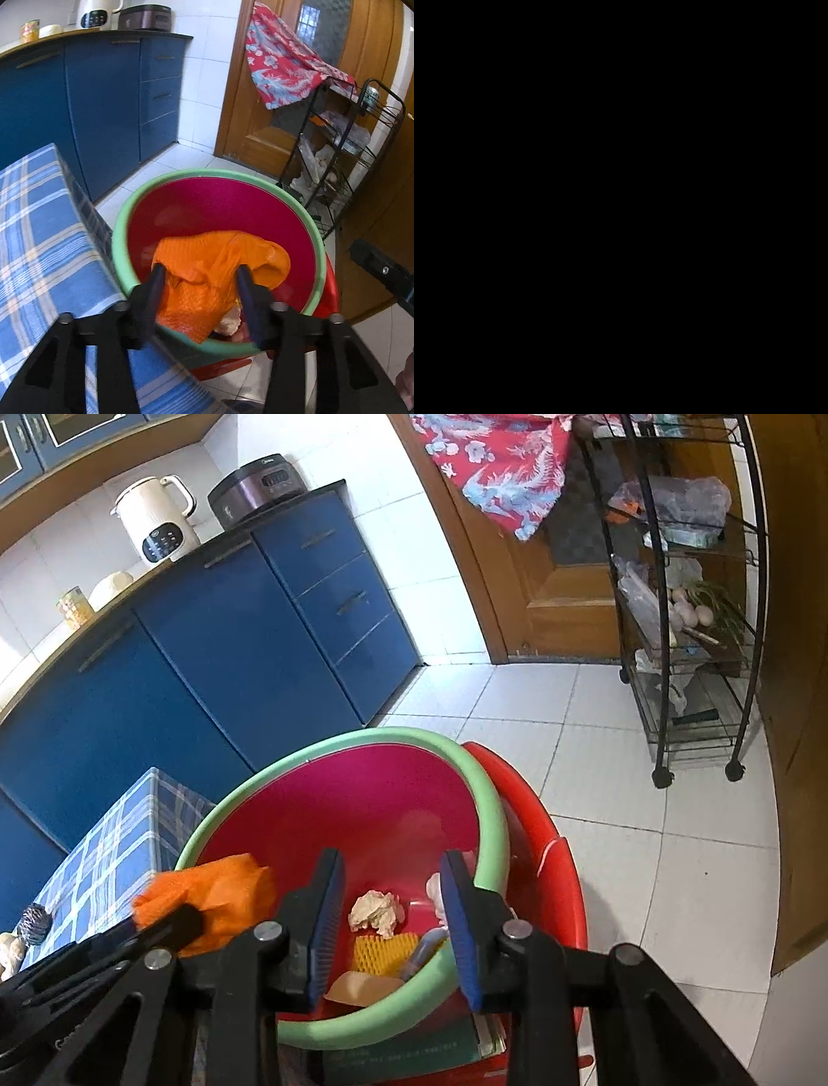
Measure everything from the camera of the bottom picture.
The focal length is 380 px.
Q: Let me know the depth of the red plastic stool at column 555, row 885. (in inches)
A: Roughly 8.0 inches from the viewpoint.
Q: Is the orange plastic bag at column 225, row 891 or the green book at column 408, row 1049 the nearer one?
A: The orange plastic bag, by the look of it.
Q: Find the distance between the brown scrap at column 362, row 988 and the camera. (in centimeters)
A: Its depth is about 33.3 centimeters.
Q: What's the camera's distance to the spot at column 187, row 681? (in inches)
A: Maybe 28.5 inches.
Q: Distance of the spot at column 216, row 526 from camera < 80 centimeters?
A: no
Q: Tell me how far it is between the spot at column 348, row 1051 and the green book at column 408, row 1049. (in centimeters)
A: That's roughly 7.3 centimeters.
